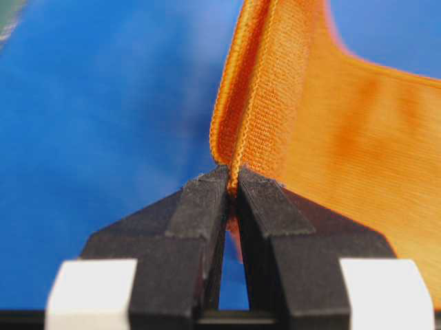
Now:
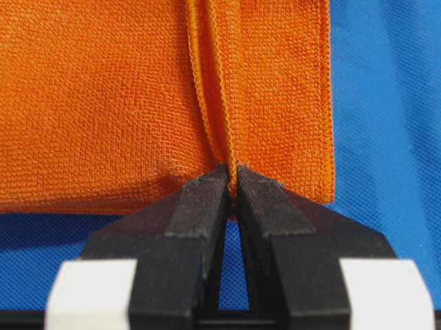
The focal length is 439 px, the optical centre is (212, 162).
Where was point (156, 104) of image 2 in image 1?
out of view
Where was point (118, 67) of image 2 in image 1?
out of view
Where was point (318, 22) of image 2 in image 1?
out of view
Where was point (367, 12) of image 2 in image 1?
out of view
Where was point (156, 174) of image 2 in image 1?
out of view
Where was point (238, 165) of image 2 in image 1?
moved
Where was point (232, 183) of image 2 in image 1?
moved
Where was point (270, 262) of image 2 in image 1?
on the gripper
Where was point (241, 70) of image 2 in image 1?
out of view
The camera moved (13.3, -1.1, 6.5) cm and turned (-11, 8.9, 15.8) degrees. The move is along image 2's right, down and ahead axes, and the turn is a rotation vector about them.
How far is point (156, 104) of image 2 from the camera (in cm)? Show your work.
In image 1: out of view, so can't triangulate
Estimated depth: about 16.2 cm
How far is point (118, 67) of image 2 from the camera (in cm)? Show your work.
In image 1: out of view, so can't triangulate
Estimated depth: about 16.9 cm
